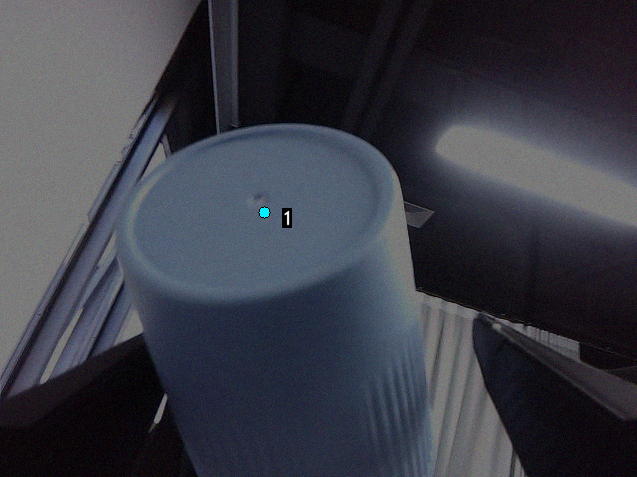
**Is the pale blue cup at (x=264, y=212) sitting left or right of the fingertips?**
left

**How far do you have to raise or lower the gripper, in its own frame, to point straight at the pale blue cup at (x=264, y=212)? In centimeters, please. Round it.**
The pale blue cup at (x=264, y=212) is 5 cm up.

